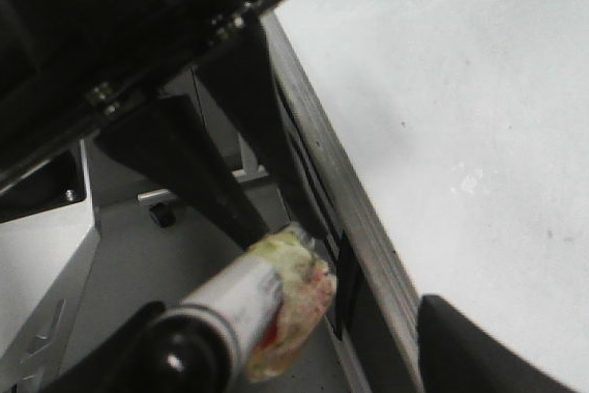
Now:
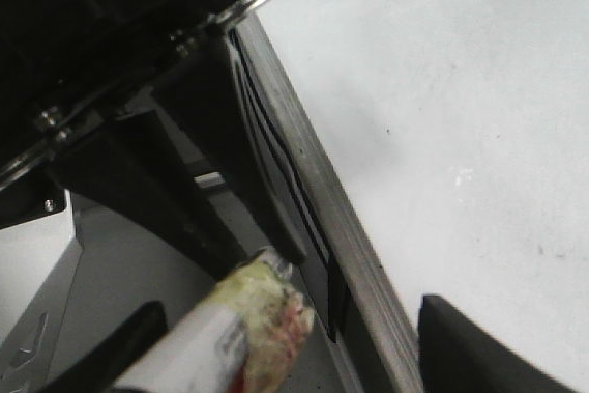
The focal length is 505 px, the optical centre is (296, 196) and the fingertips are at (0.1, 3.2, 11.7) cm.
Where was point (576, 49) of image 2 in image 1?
[585, 44]
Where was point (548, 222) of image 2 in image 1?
[557, 207]
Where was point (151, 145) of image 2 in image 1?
[185, 123]
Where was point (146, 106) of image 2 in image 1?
[181, 89]
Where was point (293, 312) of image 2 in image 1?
[320, 272]
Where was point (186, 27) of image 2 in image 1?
[226, 13]
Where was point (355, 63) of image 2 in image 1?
[372, 60]
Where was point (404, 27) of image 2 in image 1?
[420, 25]
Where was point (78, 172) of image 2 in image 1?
[123, 144]
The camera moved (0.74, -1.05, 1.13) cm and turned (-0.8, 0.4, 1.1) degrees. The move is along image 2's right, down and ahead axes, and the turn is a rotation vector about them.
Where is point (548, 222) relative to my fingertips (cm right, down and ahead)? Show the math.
In image 1: (557, 207)
Lens distortion: small
Corrected for the turn = (557, 207) rotated by (0.8, -0.4, -1.1) degrees = (553, 195)
Parallax in y = 195 − 222 = -27 px
Pixels from centre = 195 − 196 = -1 px
Depth = (focal length × move down − pixels from centre × move ahead) / parallax = (505 × (-1.05) − (-1) × 1.13) / (-27) = (-530.25 − (-1.13)) / (-27) = -529.12 / (-27) = 19.6 cm
Right of the camera = (x − centre x) × depth / focal length = (548 − 296) × 19.6 / 505 = 9.8 cm
Down from the camera = (y − centre y) × depth / focal length = (222 − 196) × 19.6 / 505 = 1.0 cm
Offset = (right, down, depth) − fingertips = (9.8, 1.0, 19.6) − (0.1, 3.2, 11.7) = (9.7, -2.2, 7.9) cm
Would the fingertips close on that exact spot? no
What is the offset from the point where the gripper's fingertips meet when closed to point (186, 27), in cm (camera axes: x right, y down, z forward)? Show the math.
In image 1: (226, 13)
Lens distortion: small
Corrected for the turn = (226, 13) rotated by (0.8, -0.4, -1.1) degrees = (218, 6)
Parallax in x = 218 − 186 = 32 px
Pixels from centre = 218 − 296 = -78 px
Depth = (focal length × move right − pixels from centre × move ahead) / parallax = (505 × 0.74 − (-78) × 1.13) / 32 = (373.7 − (-88.14)) / 32 = 461.84 / 32 = 14.4 cm
Right of the camera = (x − centre x) × depth / focal length = (186 − 296) × 14.4 / 505 = -3.1 cm
Down from the camera = (y − centre y) × depth / focal length = (27 − 196) × 14.4 / 505 = -4.8 cm
Offset = (right, down, depth) − fingertips = (-3.1, -4.8, 14.4) − (0.1, 3.2, 11.7) = (-3.2, -8.0, 2.7) cm
Would the fingertips close on that exact spot? no
